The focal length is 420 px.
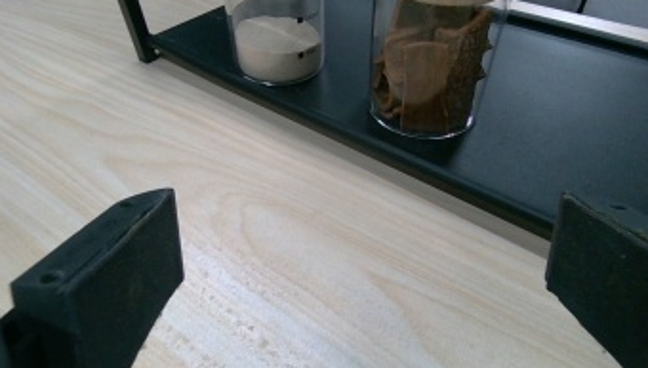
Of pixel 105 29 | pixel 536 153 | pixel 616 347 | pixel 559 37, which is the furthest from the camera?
pixel 105 29

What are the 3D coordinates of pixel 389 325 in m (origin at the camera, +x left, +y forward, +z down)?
(-0.025, 0.159, 0.054)

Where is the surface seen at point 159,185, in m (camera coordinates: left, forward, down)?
(0.084, 0.211, 0.001)

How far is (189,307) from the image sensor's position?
0.537 ft

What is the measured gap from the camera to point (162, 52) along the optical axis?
0.932 ft

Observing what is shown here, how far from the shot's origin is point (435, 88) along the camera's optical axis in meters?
0.202

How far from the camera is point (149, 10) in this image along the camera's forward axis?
14.30 inches

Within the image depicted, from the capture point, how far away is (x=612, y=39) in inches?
11.38

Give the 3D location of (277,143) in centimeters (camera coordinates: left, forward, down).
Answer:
(2.6, 23.5, -2.3)

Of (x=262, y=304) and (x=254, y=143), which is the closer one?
(x=262, y=304)

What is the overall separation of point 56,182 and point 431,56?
0.198 meters

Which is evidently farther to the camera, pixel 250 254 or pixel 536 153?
pixel 536 153

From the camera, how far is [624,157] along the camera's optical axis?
21.3 centimetres

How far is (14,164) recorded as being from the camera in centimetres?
22.2

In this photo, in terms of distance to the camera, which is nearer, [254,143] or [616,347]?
[616,347]

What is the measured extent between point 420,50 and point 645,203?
0.126 metres

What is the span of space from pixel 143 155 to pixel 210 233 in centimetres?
7.2

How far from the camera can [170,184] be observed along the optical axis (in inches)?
8.35

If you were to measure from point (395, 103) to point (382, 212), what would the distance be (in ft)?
0.195

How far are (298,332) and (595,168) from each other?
0.551 ft

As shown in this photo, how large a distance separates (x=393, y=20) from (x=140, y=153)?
0.496ft

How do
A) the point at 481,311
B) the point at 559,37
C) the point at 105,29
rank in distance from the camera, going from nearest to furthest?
the point at 481,311, the point at 559,37, the point at 105,29

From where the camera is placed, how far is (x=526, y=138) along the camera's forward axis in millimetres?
224
